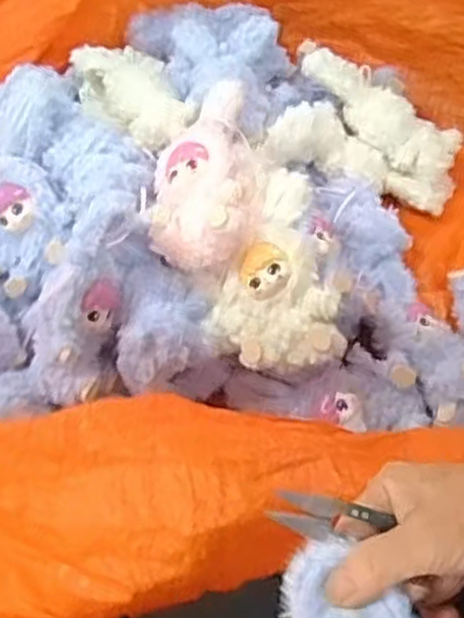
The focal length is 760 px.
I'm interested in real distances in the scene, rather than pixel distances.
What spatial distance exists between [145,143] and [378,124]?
0.982 feet

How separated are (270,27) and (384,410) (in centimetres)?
53.3

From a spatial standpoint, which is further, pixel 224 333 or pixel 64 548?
pixel 224 333

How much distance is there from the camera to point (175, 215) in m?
0.763

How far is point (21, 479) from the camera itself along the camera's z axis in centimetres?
50.2

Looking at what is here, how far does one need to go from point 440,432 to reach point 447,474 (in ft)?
0.838

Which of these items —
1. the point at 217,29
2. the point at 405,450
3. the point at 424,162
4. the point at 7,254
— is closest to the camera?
the point at 405,450

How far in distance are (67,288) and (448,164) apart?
1.684ft

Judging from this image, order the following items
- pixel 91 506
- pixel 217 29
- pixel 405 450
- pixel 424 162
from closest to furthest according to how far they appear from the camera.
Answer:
pixel 91 506 → pixel 405 450 → pixel 424 162 → pixel 217 29

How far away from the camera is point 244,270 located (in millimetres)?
757

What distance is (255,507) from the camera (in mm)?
489

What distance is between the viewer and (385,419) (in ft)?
2.572

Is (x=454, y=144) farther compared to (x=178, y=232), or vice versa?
(x=454, y=144)

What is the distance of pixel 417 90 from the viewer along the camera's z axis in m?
1.089

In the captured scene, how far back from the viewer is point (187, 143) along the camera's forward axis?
2.611 feet

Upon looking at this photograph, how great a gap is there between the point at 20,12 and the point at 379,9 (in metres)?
0.505

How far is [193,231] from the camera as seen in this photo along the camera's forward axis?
0.746 meters

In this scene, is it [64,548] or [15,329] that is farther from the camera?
[15,329]

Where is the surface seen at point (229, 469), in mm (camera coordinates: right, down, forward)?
(-1, 103, 491)

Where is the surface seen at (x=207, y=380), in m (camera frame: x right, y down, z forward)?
(-0.026, 0.079, 0.844)

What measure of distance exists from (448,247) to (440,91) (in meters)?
0.272

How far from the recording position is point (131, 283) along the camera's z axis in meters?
0.777

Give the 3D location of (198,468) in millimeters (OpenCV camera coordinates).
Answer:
(-21, 102, 491)
